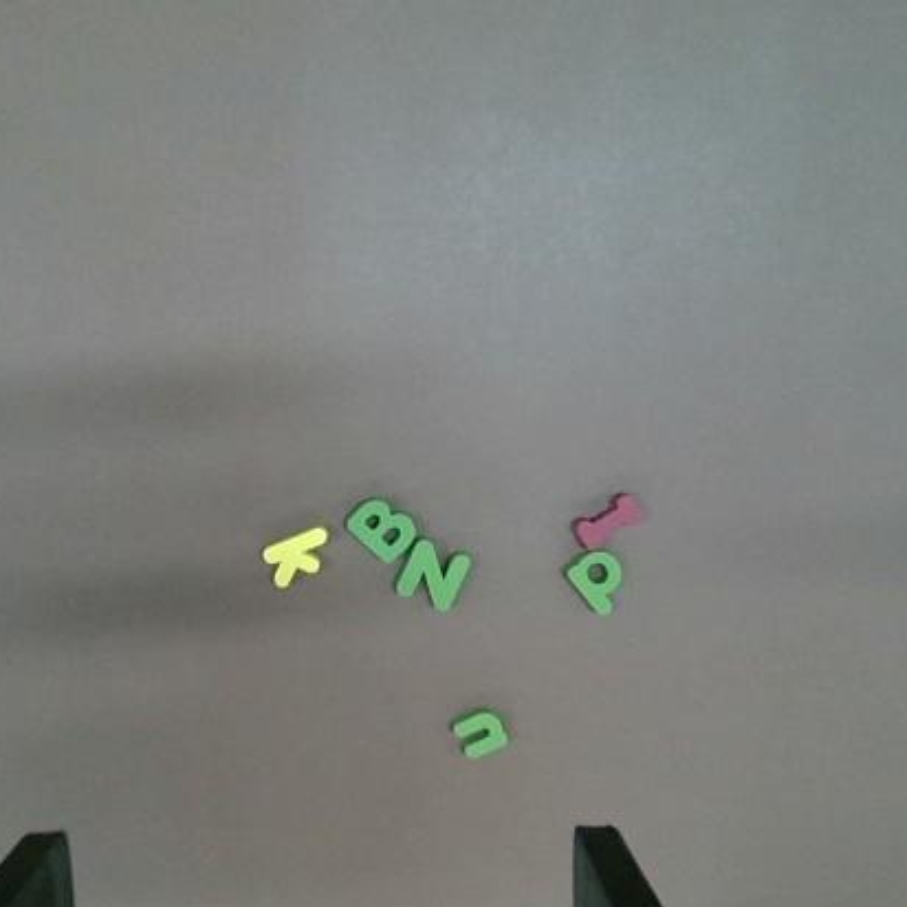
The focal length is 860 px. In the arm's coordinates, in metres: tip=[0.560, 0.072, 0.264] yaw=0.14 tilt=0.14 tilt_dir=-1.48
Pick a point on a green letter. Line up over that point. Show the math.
Green letter: at (423, 566)
Spot straight below the gripper: (357, 514)
Offset right in the picture: about 0.034 m
Offset up in the picture: about -0.027 m
Picture right, in the arm's axes = (cos(yaw), sin(yaw)) = (cos(0.14), sin(0.14)) = (0.990, 0.140)
Picture up, in the arm's axes = (-sin(yaw), cos(yaw)) = (-0.140, 0.990)
Move = offset right * picture right + offset up * picture up = 0.034 * (0.990, 0.140) + (-0.027) * (-0.140, 0.990) = (0.037, -0.022) m
Target = tip + move = (0.560, 0.072) + (0.037, -0.022) = (0.597, 0.050) m
Distance to move = sqrt(0.037^2 + (-0.022)^2) = 0.043 m
Lined up before moving (within 0.02 m)? 0.043 >= 0.02, so no
